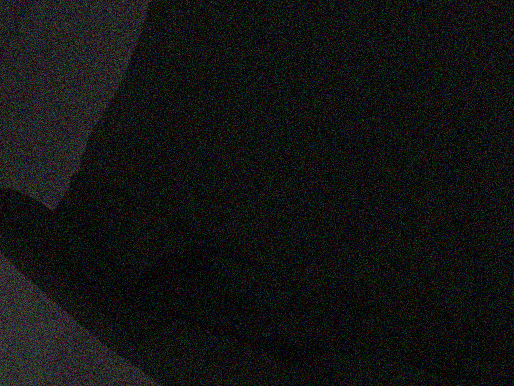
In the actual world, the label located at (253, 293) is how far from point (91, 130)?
12.8 in

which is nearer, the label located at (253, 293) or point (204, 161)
the label located at (253, 293)

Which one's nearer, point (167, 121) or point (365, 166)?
point (365, 166)

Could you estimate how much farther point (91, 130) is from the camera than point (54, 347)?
4.2 in

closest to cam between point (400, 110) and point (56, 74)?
point (400, 110)

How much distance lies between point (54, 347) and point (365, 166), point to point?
13.6 in

